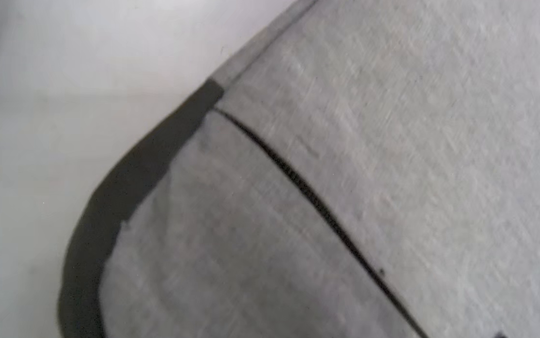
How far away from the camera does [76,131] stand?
0.097 metres

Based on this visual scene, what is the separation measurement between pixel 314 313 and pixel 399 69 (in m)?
0.089

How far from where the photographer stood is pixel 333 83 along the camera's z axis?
11.1 centimetres

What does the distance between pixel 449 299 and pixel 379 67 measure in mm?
85

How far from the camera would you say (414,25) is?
134 millimetres

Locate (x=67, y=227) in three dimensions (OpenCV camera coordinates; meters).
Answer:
(-0.057, 0.016, 0.092)

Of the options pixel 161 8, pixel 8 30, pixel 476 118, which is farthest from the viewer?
pixel 476 118

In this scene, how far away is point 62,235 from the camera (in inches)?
3.59

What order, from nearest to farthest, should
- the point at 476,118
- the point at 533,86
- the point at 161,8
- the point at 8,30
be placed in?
1. the point at 8,30
2. the point at 161,8
3. the point at 476,118
4. the point at 533,86

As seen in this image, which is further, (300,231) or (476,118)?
(476,118)

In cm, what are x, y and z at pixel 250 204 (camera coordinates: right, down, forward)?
(-0.5, 1.0, 9.1)

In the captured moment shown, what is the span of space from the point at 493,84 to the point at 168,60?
142 mm

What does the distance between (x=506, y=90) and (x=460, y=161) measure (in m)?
0.051

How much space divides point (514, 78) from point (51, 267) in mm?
203

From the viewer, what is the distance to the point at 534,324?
14.0 centimetres

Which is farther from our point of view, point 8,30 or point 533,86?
point 533,86

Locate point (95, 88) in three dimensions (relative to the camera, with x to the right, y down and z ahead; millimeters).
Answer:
(-52, -22, 101)

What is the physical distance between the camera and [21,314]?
8.4 cm

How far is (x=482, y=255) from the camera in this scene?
0.428 feet

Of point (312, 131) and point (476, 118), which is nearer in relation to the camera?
point (312, 131)

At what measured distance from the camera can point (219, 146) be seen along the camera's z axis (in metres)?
0.092

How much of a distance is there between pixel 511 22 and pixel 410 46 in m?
0.077

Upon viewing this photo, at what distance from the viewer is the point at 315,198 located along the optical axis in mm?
100
